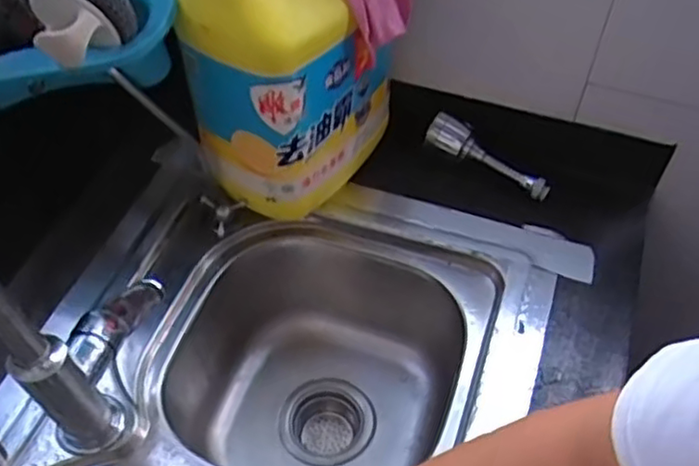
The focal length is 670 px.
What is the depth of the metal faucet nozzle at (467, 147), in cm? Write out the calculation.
Opposite edges: (429, 124), (549, 188)
True span ≈ 15.5 cm
Apparent span = sqrt((549 - 429)^2 + (188 - 124)^2) = 136 px
Distance from the camera = focal length * true span / apparent span = 670 * 15.5 / 136 = 76.4 cm
